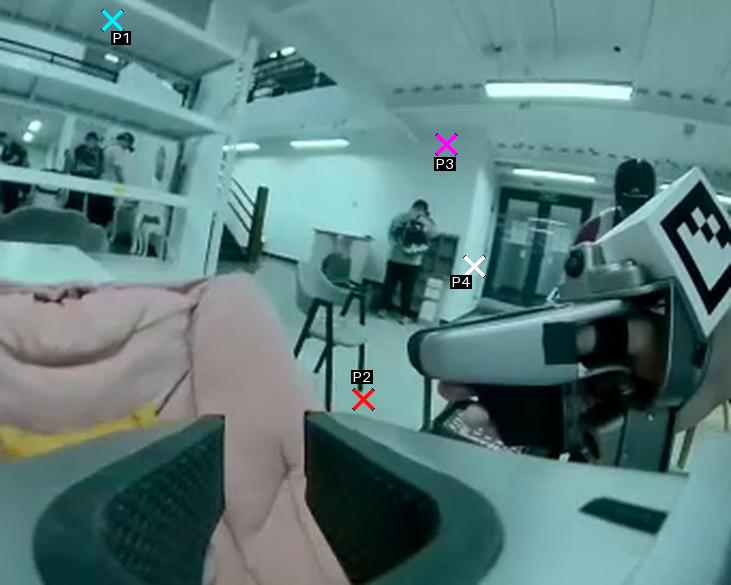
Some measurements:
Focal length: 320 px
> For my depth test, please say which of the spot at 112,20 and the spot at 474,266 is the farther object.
the spot at 474,266
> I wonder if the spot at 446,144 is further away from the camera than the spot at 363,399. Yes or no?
yes
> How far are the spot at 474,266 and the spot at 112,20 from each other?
5.37 meters
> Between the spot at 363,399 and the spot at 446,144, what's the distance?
3.89 meters
